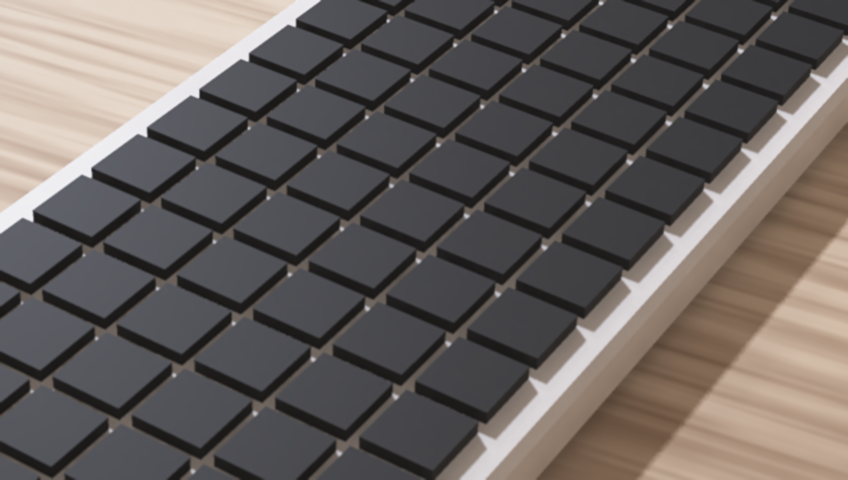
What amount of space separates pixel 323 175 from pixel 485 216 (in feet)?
0.12

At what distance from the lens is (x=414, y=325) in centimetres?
40.7

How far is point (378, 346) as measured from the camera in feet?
1.32

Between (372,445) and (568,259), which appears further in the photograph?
(568,259)

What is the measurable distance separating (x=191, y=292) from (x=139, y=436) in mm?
47

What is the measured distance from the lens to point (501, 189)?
0.45 metres

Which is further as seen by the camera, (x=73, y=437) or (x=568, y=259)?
(x=568, y=259)

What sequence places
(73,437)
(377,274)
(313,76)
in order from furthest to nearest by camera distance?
(313,76)
(377,274)
(73,437)

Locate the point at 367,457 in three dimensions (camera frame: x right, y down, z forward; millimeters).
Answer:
(-10, 40, 377)

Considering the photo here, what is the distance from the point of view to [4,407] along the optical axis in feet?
1.27

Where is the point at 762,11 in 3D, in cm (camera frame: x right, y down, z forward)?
(8.3, -5.6, 50.9)

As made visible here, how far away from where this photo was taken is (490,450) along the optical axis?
38.4 centimetres

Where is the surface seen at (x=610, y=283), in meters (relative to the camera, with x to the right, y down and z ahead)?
(0.038, 0.009, 0.421)

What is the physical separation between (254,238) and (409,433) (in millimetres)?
67

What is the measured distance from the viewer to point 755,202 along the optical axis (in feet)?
1.50

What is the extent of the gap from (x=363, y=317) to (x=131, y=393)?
4.9 centimetres

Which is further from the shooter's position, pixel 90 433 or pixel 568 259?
pixel 568 259

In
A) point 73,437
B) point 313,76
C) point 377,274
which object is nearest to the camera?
point 73,437

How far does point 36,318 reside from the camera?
405mm

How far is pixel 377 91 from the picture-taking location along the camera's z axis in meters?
0.47

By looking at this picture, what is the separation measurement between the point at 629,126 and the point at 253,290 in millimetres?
102

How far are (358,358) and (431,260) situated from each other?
3.4 centimetres

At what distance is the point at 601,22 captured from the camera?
0.50 meters
